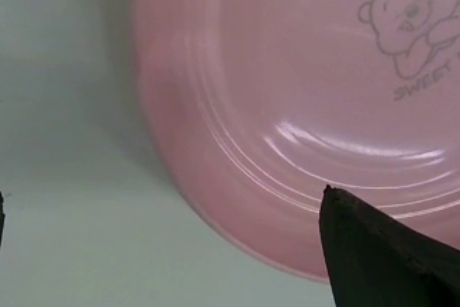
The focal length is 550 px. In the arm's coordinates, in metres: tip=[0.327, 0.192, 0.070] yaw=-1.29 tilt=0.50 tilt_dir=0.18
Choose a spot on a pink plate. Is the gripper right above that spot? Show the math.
Pink plate: pixel (395, 19)
Going straight down, the gripper lands at: (162, 150)
Error right in the image ≈ 0.083 m
Error up in the image ≈ 0.038 m
Image right, in the arm's axes = (cos(yaw), sin(yaw)) = (cos(-1.29), sin(-1.29)) = (0.277, -0.961)
Image up, in the arm's axes = (-sin(yaw), cos(yaw)) = (0.961, 0.277)
Move = error right * image right + error up * image up = 0.083 * (0.277, -0.961) + 0.038 * (0.961, 0.277) = (0.060, -0.069) m
Target = tip + move = (0.327, 0.192) + (0.060, -0.069) = (0.387, 0.123) m
Length of the move = sqrt(0.060^2 + (-0.069)^2) = 0.091 m
Lined up (within 0.02 m)? 0.091 >= 0.02, so no
